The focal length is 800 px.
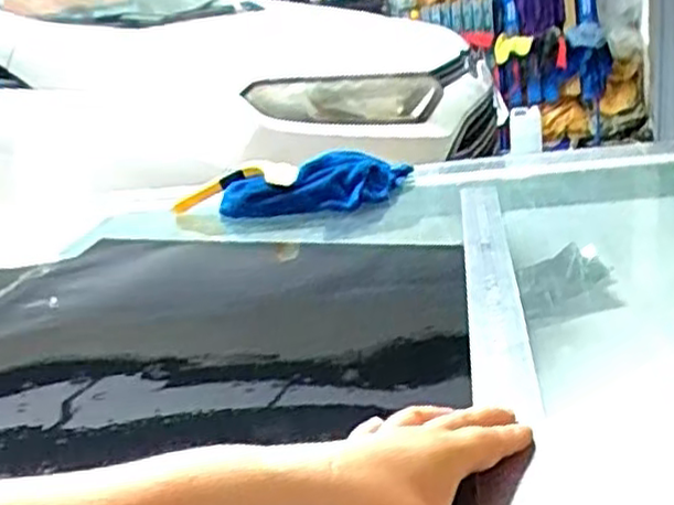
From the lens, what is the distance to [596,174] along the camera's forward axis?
33.98 inches

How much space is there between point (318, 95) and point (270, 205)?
108.3cm

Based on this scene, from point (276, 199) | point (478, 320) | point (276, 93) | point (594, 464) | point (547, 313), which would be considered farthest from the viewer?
point (547, 313)

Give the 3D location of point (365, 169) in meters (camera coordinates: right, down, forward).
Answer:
(0.032, -0.094, 0.898)

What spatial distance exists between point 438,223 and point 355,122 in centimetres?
102.0

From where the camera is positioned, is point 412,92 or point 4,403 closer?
point 4,403

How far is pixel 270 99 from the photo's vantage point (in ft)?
6.380

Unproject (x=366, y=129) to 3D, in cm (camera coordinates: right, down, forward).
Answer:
(7.2, -29.6, 191.4)

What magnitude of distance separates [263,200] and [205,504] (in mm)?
612

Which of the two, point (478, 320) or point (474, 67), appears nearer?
point (478, 320)

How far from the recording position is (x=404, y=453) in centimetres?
32.4

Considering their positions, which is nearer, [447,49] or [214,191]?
[214,191]

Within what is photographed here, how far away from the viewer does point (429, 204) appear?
887 millimetres

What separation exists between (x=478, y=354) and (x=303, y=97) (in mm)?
1588

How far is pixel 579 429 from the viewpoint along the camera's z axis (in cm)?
173.4

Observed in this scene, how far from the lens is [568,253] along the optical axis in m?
2.514

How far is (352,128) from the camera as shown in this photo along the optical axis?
73.54 inches

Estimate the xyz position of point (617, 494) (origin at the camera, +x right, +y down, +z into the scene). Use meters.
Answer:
(0.530, 0.458, 1.496)

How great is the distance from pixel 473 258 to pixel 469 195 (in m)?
0.198

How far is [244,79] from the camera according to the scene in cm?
184.0

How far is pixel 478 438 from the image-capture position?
0.355 meters

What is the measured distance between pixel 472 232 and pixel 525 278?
1813 millimetres

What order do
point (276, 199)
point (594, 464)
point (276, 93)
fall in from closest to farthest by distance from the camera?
1. point (276, 199)
2. point (594, 464)
3. point (276, 93)
